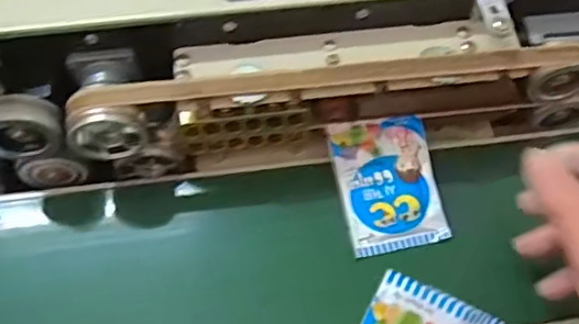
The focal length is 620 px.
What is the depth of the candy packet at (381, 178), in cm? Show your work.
Endpoints: (372, 120), (404, 250)
Real size ≈ 9.2 cm
Apparent size = √((404 − 372)² + (250 − 120)²) = 134 px
Distance from the camera = focal length × real size / apparent size = 620 × 9.2 / 134 = 42.6 cm
